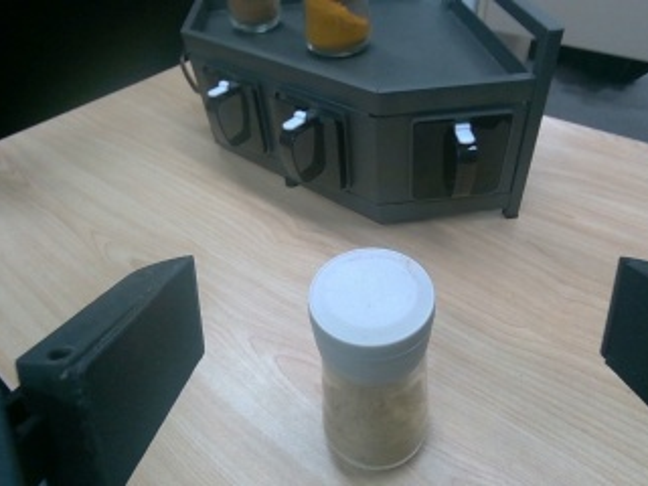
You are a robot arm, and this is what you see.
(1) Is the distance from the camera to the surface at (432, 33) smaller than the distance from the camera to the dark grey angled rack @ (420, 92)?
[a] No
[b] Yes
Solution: [a]
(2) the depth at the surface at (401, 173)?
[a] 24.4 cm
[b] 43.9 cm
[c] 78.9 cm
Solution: [b]
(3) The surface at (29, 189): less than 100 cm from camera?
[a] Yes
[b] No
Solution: [a]
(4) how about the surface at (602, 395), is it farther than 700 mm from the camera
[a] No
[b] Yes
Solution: [a]
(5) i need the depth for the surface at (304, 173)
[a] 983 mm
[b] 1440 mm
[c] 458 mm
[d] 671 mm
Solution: [c]
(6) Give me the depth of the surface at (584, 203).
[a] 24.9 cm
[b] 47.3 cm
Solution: [b]
